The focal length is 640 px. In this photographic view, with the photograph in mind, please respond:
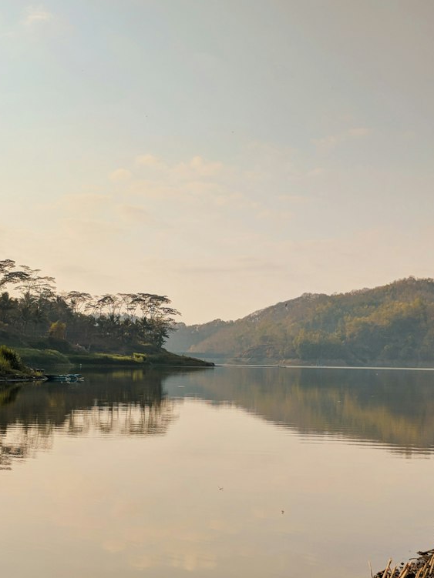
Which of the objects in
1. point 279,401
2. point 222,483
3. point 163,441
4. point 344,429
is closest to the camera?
point 222,483

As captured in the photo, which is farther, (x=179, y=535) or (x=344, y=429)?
(x=344, y=429)

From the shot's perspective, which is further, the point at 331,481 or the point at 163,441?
the point at 163,441

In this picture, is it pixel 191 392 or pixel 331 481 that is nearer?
pixel 331 481

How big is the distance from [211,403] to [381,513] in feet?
100

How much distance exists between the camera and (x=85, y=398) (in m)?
42.9

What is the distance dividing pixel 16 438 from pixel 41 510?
10.6m

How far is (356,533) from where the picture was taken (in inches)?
468

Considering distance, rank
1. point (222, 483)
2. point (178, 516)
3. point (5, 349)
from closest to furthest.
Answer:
1. point (178, 516)
2. point (222, 483)
3. point (5, 349)

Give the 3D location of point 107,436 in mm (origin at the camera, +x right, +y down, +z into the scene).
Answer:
(-4346, 5906, 24953)

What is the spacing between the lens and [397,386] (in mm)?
69190

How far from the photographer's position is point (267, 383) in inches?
3002

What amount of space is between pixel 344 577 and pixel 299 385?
63079 millimetres

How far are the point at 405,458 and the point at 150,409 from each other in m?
19.6

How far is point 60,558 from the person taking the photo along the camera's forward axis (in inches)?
393

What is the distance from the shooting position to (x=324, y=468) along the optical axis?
1864cm

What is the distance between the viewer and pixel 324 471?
59.5ft

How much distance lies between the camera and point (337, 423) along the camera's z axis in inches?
1255

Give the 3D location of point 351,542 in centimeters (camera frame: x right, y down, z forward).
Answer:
(248, 470, 1131)

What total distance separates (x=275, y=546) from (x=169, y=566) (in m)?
2.15

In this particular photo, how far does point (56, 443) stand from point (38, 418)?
7.76 metres

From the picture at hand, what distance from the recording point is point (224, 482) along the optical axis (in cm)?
1636

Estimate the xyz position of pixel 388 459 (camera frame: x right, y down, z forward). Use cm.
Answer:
(562, 563, 2030)
